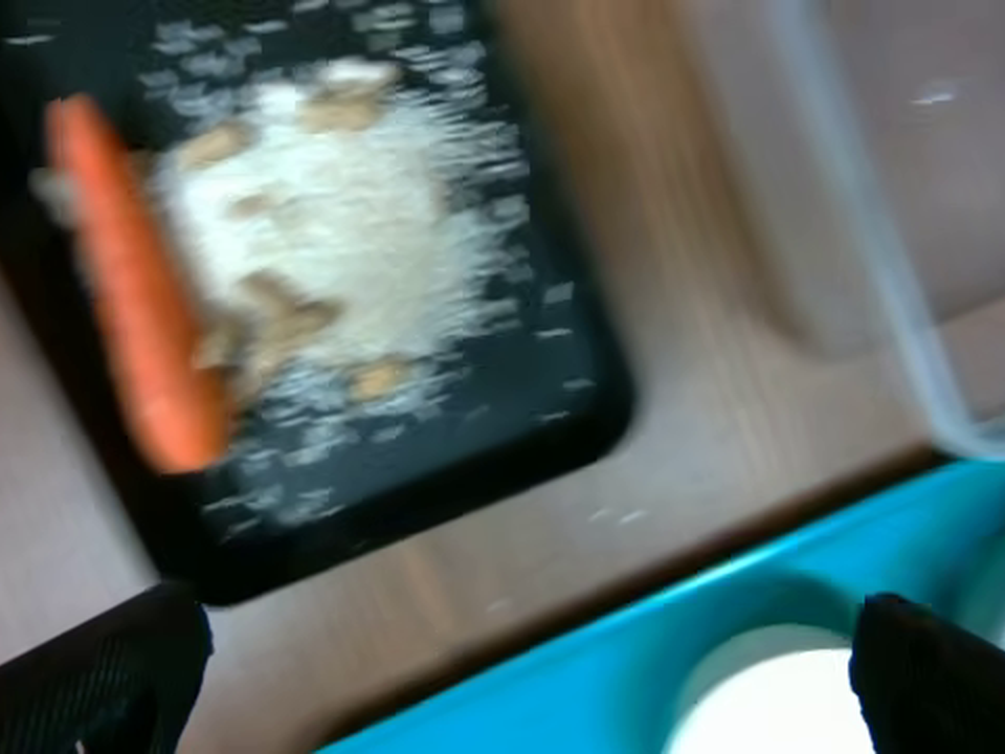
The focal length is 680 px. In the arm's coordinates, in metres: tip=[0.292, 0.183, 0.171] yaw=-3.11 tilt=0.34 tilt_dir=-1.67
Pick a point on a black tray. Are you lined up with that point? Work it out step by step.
Black tray: pixel (551, 419)
Spot straight below the gripper: (509, 410)
Gap right in the picture ≈ 0.017 m
Gap up in the picture ≈ -0.004 m
Picture right, in the arm's axes = (cos(yaw), sin(yaw)) = (cos(-3.11), sin(-3.11)) = (-1.000, -0.032)
Picture up, in the arm's axes = (-sin(yaw), cos(yaw)) = (0.032, -1.000)
Move = gap right × picture right + gap up × picture up = 0.017 × (-1.000, -0.032) + (-0.004) × (0.032, -1.000) = (-0.017, 0.003) m
New position = tip + move = (0.292, 0.183) + (-0.017, 0.003) = (0.275, 0.186) m
Distance to move = √((-0.017)² + 0.003²) = 0.017 m
Lined up (within 0.02 m)? 0.017 < 0.02, so yes
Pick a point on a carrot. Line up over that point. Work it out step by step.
Carrot: pixel (135, 315)
Spot straight below the gripper: (509, 410)
Gap right in the picture ≈ -0.130 m
Gap up in the picture ≈ 0.037 m
Picture right, in the arm's axes = (cos(yaw), sin(yaw)) = (cos(-3.11), sin(-3.11)) = (-1.000, -0.032)
Picture up, in the arm's axes = (-sin(yaw), cos(yaw)) = (0.032, -1.000)
Move = gap right × picture right + gap up × picture up = -0.130 × (-1.000, -0.032) + 0.037 × (0.032, -1.000) = (0.131, -0.033) m
New position = tip + move = (0.292, 0.183) + (0.131, -0.033) = (0.423, 0.150) m
Distance to move = √(0.131² + (-0.033)²) = 0.135 m
Lined up to begin with (within 0.02 m)? 0.135 ≥ 0.02, so no
